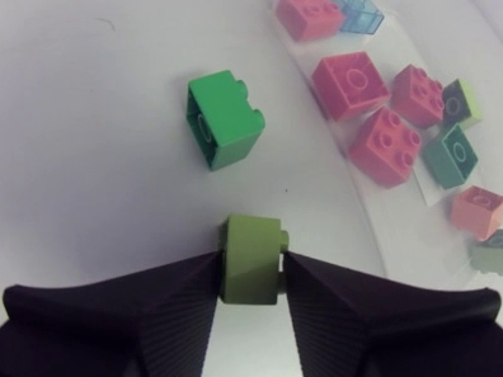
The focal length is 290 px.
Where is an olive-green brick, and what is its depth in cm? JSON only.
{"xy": [248, 259], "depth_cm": 9.5}
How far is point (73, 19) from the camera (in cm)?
13.7
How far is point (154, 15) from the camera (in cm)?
15.0
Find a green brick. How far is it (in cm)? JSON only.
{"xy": [226, 119], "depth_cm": 10.8}
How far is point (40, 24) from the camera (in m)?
0.130
